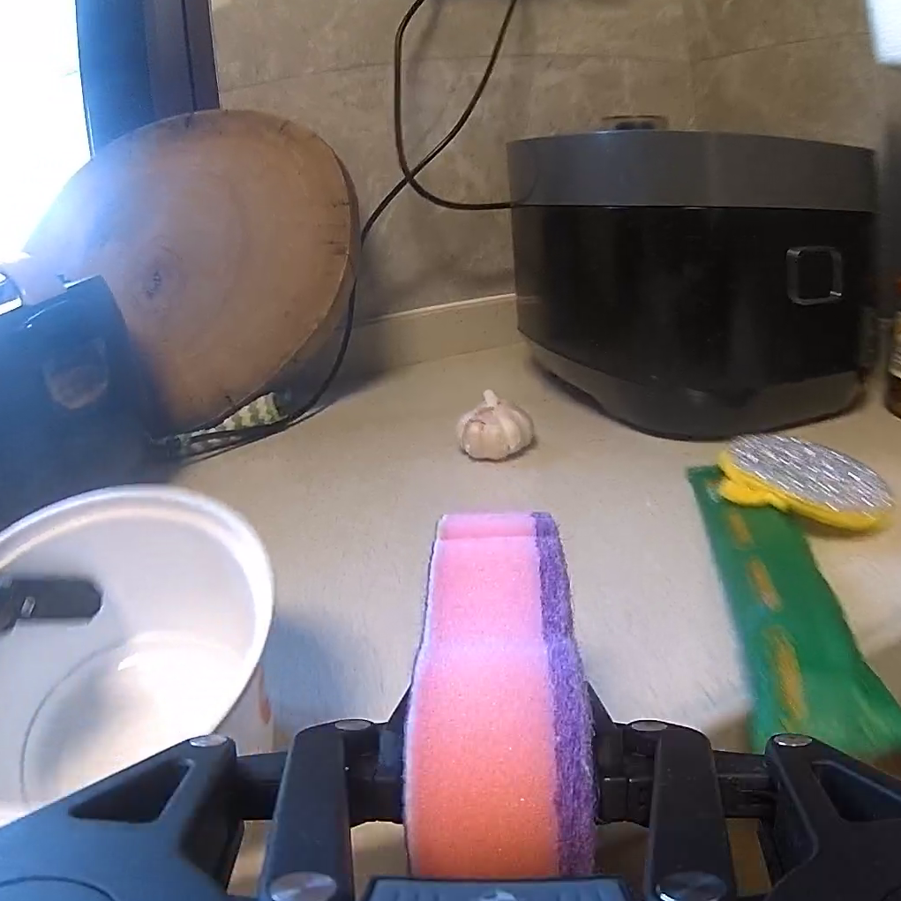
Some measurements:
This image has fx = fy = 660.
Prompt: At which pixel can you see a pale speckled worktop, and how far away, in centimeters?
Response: x=350, y=472, 47.7 cm

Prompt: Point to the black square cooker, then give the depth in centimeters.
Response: x=694, y=278, 39.5 cm

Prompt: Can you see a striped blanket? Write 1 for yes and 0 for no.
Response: 0

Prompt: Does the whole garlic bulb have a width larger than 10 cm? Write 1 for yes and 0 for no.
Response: 0

